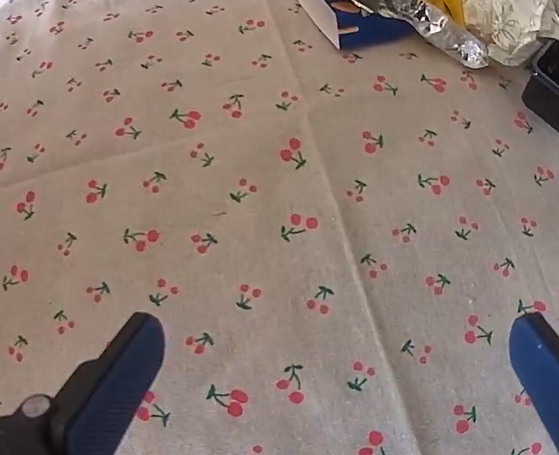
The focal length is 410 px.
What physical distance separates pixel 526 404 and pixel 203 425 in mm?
151

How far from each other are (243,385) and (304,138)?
0.425 ft

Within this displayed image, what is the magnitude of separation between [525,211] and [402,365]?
0.368 ft

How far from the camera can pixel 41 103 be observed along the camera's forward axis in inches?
9.07

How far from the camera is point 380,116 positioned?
22.4 cm

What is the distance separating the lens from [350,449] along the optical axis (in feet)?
0.515

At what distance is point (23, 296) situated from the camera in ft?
0.598

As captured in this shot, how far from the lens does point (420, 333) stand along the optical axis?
17.7cm

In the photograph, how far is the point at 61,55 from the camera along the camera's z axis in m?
0.247

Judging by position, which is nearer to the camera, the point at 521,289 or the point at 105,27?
the point at 521,289

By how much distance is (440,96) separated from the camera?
23.2 cm

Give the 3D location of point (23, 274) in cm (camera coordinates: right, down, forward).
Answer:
(-13.7, 2.7, 18.7)

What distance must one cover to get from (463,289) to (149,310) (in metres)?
0.149

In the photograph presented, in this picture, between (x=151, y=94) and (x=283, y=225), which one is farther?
(x=151, y=94)

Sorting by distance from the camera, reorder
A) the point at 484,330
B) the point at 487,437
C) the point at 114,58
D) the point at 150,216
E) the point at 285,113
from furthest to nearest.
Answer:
the point at 114,58 → the point at 285,113 → the point at 150,216 → the point at 484,330 → the point at 487,437

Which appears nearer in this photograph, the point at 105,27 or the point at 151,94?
the point at 151,94

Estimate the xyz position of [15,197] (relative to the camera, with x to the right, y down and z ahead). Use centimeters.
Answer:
(-15.5, -1.4, 20.4)

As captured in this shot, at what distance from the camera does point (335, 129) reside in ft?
0.721

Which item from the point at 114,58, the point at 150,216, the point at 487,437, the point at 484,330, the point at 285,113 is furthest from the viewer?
the point at 114,58

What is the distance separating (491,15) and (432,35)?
42mm

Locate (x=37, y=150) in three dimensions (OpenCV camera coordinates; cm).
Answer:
(-14.9, -4.3, 21.6)

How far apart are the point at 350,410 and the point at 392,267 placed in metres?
0.070

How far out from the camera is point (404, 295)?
0.185 metres
